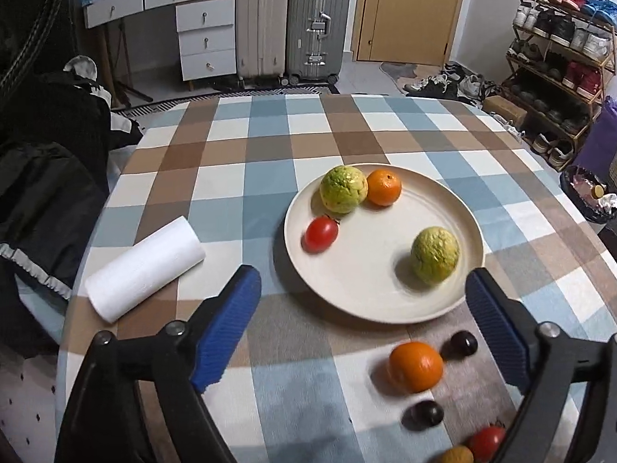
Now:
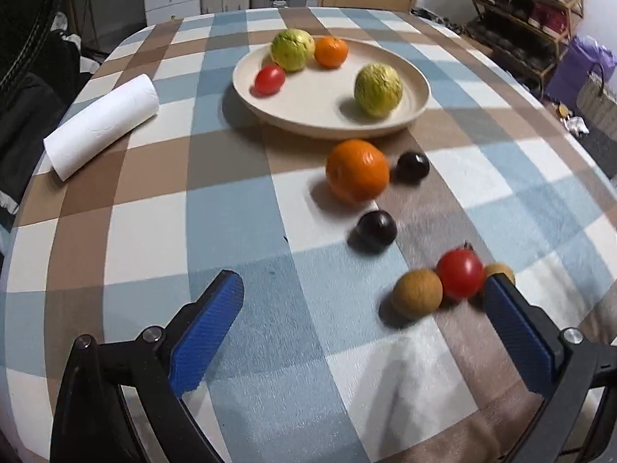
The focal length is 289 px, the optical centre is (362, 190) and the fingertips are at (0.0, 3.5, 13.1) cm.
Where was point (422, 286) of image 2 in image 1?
out of view
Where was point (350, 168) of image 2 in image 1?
[410, 374]
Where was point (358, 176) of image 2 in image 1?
[416, 380]
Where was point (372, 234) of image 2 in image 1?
[424, 419]
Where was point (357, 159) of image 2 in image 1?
[416, 364]
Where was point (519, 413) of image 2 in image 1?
out of view
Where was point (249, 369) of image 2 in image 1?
out of view
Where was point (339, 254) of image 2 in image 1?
[395, 431]
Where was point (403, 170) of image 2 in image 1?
[455, 350]
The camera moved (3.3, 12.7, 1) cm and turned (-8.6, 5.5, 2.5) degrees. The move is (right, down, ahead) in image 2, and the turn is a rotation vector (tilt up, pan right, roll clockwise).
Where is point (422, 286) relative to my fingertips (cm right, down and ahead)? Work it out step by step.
In image 1: out of view, so can't triangulate
Depth: about 16.0 cm
Right of the camera: about 3.5 cm
Down from the camera: about 5.7 cm
From the fingertips = (right, down, depth) - fingertips = (3.5, 5.7, 16.0) - (0.0, 3.5, 13.1) = (3.5, 2.2, 2.9) cm
Between the fingers? no
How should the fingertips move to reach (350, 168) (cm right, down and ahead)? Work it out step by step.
In image 1: (410, 374)
Lens distortion: too large to triangulate
Depth: about 19.9 cm
Right of the camera = (x - centre x) * depth / focal length = (350 - 362) * 19.9 / 289 = -0.8 cm
Down from the camera = (y - centre y) * depth / focal length = (168 - 190) * 19.9 / 289 = -1.5 cm
From the fingertips = (right, down, depth) - fingertips = (-0.8, -1.5, 19.9) - (0.0, 3.5, 13.1) = (-0.8, -5.0, 6.8) cm
Between the fingers? no
